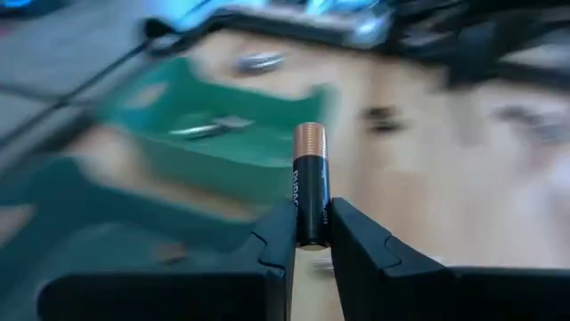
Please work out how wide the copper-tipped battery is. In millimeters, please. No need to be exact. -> 13 mm
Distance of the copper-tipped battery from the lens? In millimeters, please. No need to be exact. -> 100 mm
